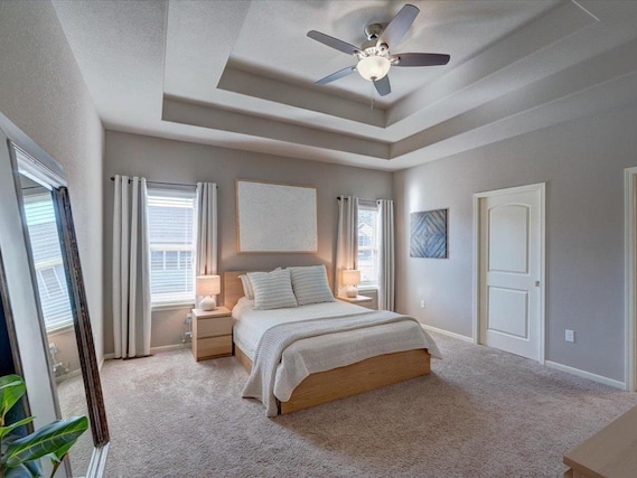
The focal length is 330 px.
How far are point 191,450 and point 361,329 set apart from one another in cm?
158

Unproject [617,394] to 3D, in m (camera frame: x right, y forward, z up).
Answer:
(2.64, 2.81, -1.37)

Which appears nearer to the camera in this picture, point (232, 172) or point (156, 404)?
point (156, 404)

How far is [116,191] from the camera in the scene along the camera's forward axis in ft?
12.2

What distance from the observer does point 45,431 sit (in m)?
0.76

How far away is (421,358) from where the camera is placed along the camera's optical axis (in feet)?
10.6

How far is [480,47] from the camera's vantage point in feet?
9.02

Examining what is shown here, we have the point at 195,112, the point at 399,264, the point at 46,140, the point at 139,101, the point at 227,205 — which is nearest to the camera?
the point at 46,140

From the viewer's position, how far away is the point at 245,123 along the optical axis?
3.88 meters

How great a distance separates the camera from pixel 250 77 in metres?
3.32

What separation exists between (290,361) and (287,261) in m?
2.27

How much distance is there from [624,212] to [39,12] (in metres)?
4.44

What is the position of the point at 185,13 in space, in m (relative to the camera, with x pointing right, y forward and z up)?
(-0.84, 2.12, 1.42)

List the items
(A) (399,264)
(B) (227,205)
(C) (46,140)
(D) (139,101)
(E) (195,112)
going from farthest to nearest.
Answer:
(A) (399,264)
(B) (227,205)
(E) (195,112)
(D) (139,101)
(C) (46,140)

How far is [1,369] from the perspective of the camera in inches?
43.3

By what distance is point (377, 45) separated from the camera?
7.87 ft

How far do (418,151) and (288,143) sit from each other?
5.85ft

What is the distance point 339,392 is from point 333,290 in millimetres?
2339

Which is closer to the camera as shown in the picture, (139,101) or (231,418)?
(231,418)

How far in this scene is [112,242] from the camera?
377cm

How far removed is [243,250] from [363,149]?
7.17 feet

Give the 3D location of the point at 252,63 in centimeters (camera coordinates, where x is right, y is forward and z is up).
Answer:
(-62, 310, 164)
